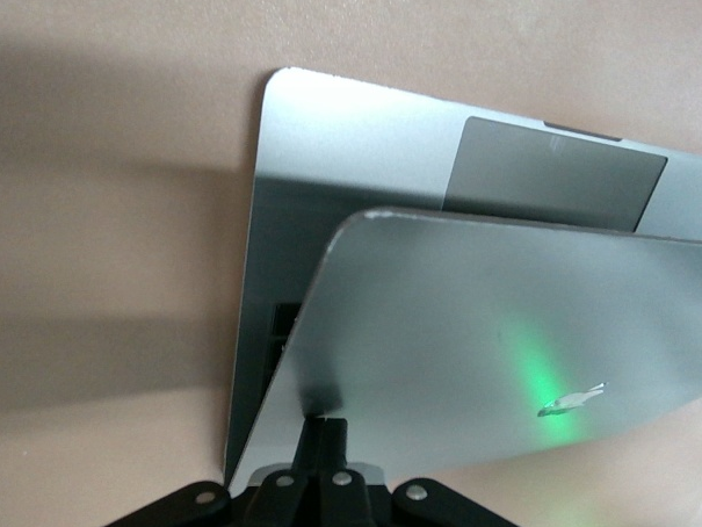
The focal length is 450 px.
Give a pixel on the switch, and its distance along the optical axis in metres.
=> The camera can't see the switch from here.
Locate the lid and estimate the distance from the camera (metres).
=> <501, 327>, 0.170 m
